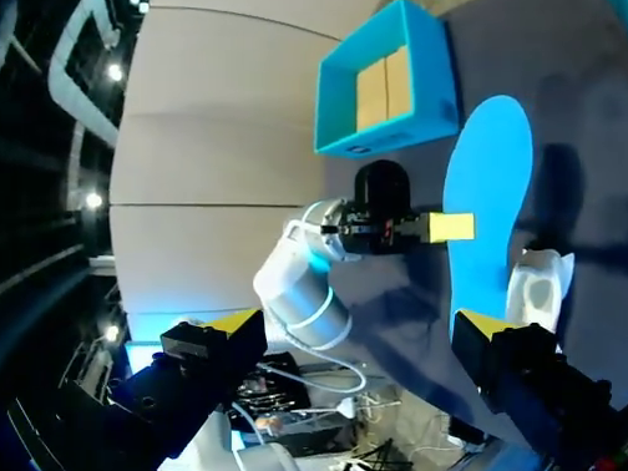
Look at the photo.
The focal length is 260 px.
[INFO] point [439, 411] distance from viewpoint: 133.5cm
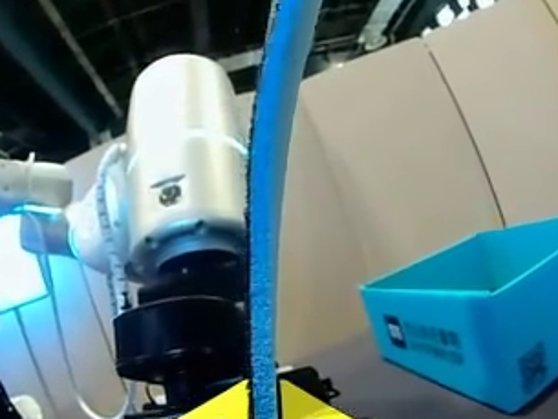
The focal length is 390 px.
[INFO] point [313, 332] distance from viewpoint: 184.6cm
